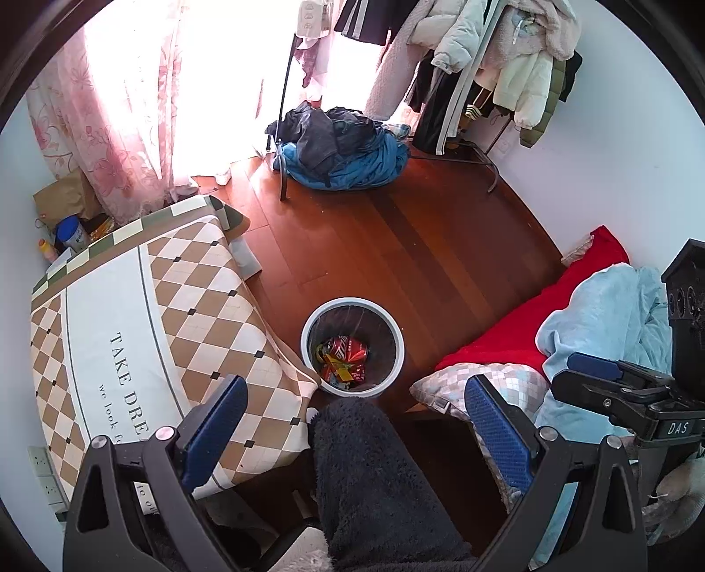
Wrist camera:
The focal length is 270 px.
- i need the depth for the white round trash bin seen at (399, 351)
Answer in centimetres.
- About 65.7 centimetres.
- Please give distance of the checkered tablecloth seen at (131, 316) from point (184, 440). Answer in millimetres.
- About 466 millimetres.
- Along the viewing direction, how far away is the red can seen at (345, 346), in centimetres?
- About 78.9 centimetres.
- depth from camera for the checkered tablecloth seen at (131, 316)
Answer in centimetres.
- About 37.0 centimetres.
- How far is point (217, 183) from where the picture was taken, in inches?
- About 42.5 inches.
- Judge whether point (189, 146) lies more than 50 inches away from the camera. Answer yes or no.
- No.
